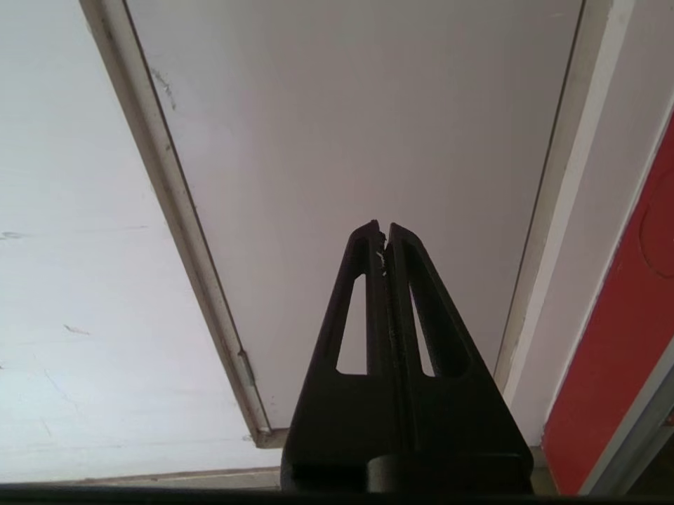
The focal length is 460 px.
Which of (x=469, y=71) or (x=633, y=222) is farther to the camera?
(x=633, y=222)

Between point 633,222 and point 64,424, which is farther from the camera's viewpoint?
point 64,424

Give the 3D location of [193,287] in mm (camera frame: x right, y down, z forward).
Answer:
(-228, 56, 731)

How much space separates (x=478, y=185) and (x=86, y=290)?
2.061 feet

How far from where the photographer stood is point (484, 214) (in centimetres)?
69.2

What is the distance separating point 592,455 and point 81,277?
92.5cm

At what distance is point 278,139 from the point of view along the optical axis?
60.4 cm

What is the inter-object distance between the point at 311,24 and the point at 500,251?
44.9 centimetres

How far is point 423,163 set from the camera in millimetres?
633

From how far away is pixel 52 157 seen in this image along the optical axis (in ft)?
1.911

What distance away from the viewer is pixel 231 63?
1.778 ft

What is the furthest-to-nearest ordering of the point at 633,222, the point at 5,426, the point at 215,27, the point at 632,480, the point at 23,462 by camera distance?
the point at 23,462 > the point at 5,426 > the point at 632,480 > the point at 633,222 > the point at 215,27

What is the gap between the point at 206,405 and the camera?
95.0 centimetres

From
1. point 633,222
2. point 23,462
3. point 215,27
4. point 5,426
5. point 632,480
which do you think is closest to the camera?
point 215,27

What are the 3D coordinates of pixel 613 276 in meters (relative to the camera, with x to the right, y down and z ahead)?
(0.432, 0.038, 0.702)

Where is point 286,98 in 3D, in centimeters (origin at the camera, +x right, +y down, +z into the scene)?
(-6.3, -19.2, 57.0)

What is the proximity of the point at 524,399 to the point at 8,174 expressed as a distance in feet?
3.257

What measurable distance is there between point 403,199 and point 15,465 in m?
1.142

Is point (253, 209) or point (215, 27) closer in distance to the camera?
point (215, 27)

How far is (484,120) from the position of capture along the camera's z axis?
594 millimetres

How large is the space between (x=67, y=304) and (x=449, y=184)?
638mm

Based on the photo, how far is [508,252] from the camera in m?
0.741

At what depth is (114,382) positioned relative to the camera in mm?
891
